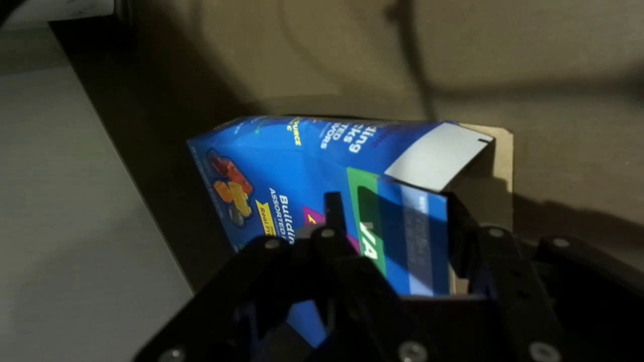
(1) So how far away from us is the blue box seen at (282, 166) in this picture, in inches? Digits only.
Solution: 9.8
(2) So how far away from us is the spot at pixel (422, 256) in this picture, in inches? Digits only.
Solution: 6.4
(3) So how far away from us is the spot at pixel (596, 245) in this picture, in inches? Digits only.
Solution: 6.3
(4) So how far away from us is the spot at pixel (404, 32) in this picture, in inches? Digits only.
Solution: 7.8
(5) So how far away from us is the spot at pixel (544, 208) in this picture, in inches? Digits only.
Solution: 6.8
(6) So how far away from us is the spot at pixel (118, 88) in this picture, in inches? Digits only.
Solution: 24.4
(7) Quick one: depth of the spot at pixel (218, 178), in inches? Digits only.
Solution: 12.4
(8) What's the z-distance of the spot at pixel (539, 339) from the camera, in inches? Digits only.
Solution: 2.8
